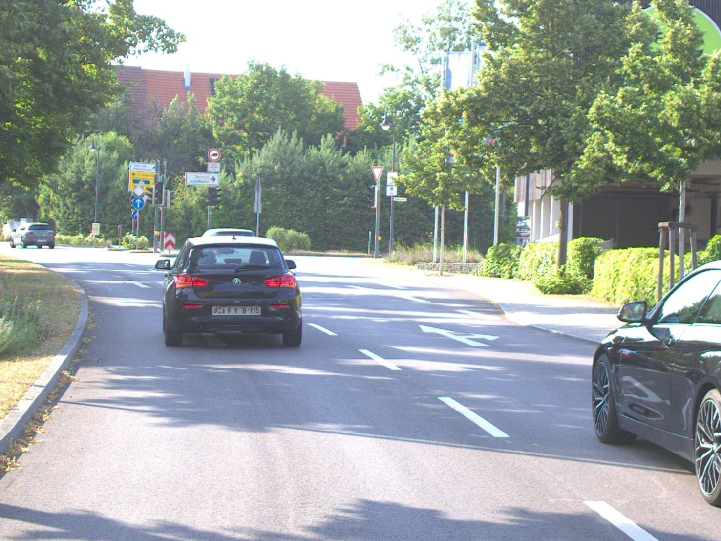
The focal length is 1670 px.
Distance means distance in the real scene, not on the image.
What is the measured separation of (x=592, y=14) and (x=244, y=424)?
26.6m

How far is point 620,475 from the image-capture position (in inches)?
424

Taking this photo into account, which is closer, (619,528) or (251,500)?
(619,528)

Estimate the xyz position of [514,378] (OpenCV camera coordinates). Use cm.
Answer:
(161, 113, 1760)

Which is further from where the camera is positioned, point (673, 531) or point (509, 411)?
point (509, 411)

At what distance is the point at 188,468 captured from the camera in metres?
10.8

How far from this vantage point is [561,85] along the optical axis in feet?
131

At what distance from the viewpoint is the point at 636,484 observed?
10.4 meters

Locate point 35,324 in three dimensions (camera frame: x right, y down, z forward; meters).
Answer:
(-3.91, 0.65, 20.07)

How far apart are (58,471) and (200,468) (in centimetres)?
91

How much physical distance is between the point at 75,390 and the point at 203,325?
479 cm

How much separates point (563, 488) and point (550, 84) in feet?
93.3

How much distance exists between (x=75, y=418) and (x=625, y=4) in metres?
28.1

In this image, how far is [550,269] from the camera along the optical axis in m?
46.3

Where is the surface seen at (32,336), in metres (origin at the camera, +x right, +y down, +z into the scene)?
(-3.73, 0.74, 19.00)

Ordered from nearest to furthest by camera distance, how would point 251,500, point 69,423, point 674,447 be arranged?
1. point 251,500
2. point 674,447
3. point 69,423

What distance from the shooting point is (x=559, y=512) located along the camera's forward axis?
923 cm

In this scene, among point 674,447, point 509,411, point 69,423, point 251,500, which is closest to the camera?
point 251,500

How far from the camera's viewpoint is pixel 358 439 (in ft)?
40.5

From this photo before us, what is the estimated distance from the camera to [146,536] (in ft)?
27.2

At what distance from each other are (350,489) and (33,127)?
26.6 m

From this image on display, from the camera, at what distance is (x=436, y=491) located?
9875mm
